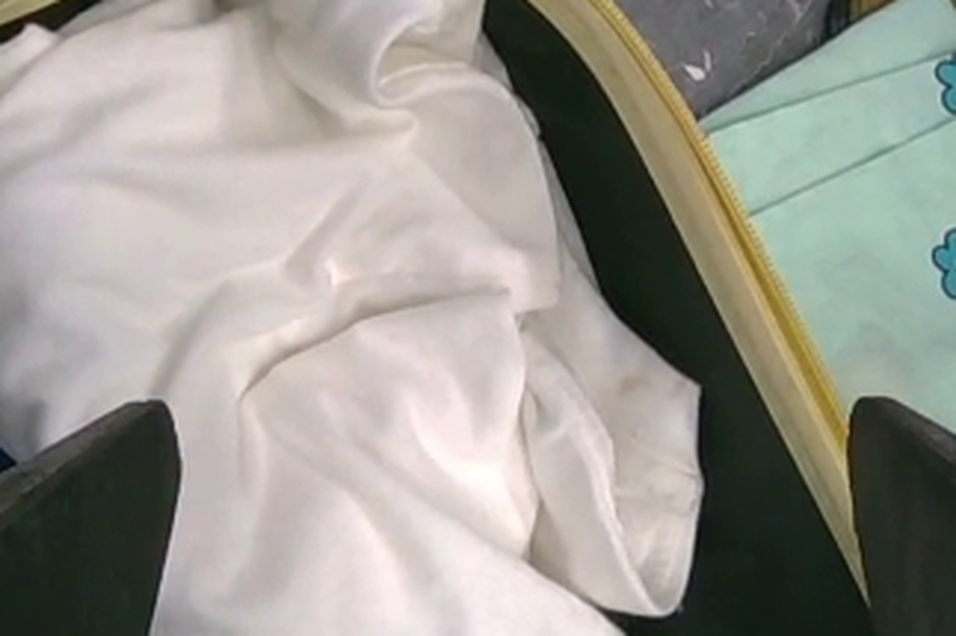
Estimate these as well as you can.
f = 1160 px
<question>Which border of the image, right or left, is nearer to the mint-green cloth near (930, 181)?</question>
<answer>Right</answer>
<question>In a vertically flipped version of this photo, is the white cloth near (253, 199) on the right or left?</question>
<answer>Left</answer>
